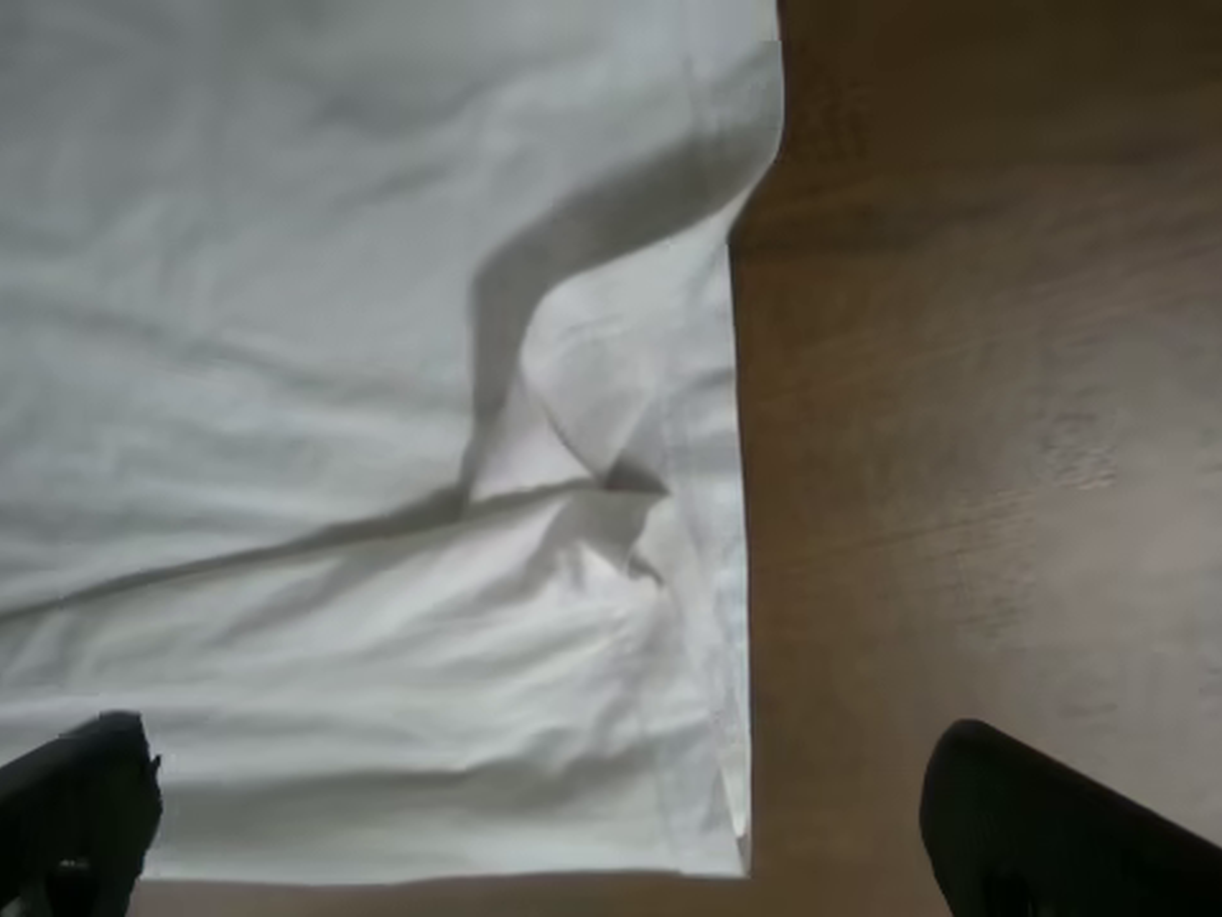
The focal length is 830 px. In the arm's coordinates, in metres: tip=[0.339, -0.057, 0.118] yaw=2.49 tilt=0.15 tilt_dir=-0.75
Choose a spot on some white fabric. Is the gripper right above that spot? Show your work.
White fabric: pixel (232, 403)
Going straight down, the gripper lands at: (619, 392)
Gap right in the picture ≈ -0.109 m
Gap up in the picture ≈ -0.010 m
Picture right, in the arm's axes = (cos(yaw), sin(yaw)) = (cos(2.49), sin(2.49)) = (-0.795, 0.606)
Picture up, in the arm's axes = (-sin(yaw), cos(yaw)) = (-0.606, -0.795)
Move = gap right · picture right + gap up · picture up = -0.109 · (-0.795, 0.606) + (-0.010) · (-0.606, -0.795) = (0.093, -0.058) m
Goal = tip + move = (0.339, -0.057) + (0.093, -0.058) = (0.432, -0.115) m
Distance to move = √(0.093² + (-0.058)²) = 0.110 m
Lined up (within 0.02 m)? 0.110 ≥ 0.02, so no
